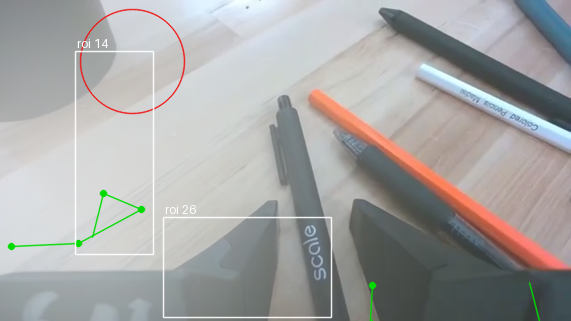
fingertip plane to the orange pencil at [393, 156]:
1.2 centimetres
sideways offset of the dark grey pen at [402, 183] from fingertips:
3.2 centimetres to the right
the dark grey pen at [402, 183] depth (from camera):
10.6 centimetres
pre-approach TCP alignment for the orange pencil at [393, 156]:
3.1 centimetres to the right and 1.9 centimetres up
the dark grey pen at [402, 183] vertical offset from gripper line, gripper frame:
1.2 centimetres up
